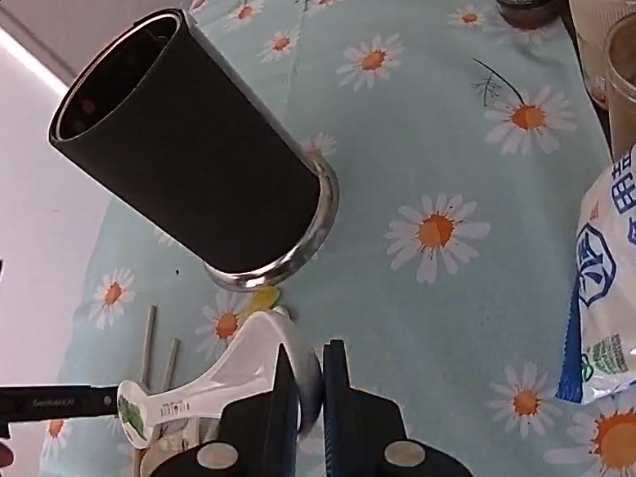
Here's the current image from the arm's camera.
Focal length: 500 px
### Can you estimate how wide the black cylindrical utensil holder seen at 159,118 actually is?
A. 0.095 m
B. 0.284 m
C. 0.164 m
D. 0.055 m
A

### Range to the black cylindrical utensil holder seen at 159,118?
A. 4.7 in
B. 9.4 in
B

